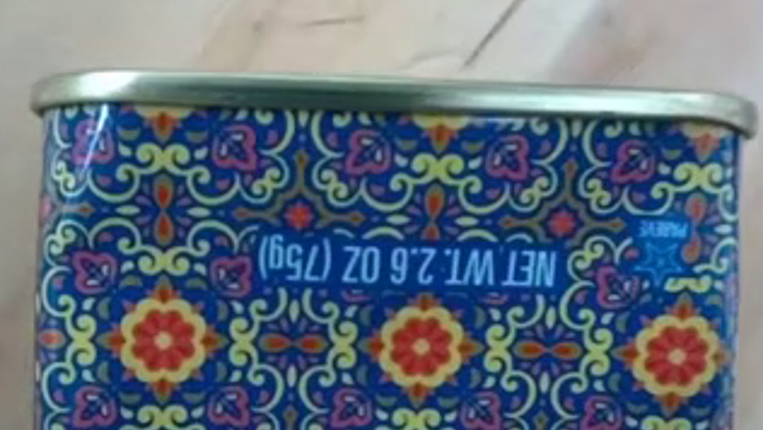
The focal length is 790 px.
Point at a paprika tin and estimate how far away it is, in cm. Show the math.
Position in the image: (385, 397)
Edge pixels: (39, 409), (730, 409)
Span in pixels = 730 − 39 = 691 px
Physical span ≈ 6.1 cm
Depth = focal length × physical span / span in pixels = 790 × 6.1 / 691 = 7.0 cm
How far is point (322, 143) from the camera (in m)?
0.06
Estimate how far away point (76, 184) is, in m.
0.06
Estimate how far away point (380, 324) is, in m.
0.07
